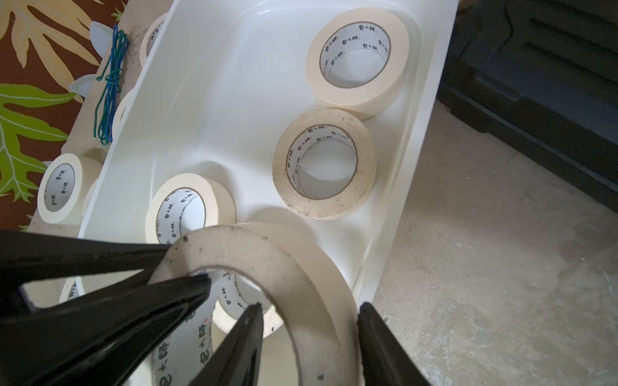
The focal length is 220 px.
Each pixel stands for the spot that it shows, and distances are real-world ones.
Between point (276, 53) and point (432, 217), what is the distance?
0.298 meters

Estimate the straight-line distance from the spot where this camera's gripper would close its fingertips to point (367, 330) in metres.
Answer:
0.027

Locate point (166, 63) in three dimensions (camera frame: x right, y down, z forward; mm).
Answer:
(-185, -159, 286)

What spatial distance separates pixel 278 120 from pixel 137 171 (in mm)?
198

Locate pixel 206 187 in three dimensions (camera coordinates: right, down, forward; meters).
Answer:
(-0.127, -0.006, 0.274)

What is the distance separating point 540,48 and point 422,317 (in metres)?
0.232

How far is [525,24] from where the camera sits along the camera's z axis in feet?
0.549

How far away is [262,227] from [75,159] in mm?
478

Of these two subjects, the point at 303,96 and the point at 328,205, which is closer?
the point at 328,205

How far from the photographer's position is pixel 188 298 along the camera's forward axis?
105mm

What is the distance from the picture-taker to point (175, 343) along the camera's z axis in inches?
4.61

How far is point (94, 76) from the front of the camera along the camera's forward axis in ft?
1.676

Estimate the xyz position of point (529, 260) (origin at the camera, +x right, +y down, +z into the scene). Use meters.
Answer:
(0.207, 0.059, 0.201)

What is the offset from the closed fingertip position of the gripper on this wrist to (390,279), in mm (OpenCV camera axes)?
(88, 36, 137)

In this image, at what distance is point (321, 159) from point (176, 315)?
0.696 ft

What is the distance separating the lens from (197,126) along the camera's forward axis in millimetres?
338

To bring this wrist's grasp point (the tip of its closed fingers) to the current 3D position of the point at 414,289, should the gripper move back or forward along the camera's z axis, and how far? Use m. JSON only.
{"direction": "forward", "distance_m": 0.129}

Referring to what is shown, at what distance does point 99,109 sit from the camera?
1.388ft

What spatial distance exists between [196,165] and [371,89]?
0.268 m

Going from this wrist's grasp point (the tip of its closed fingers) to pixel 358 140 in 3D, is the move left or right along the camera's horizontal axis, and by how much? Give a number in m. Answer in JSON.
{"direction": "right", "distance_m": 0.053}

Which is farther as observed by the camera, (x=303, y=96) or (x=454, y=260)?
(x=303, y=96)

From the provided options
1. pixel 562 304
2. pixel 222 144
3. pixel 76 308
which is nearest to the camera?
pixel 76 308

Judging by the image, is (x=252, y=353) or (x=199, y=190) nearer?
(x=252, y=353)

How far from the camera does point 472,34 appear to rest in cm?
17.7

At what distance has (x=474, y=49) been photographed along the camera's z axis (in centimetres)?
17.7

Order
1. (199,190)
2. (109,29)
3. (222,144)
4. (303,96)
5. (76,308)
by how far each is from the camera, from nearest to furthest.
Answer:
(76,308)
(199,190)
(303,96)
(222,144)
(109,29)

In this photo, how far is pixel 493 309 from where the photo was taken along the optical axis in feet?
0.666
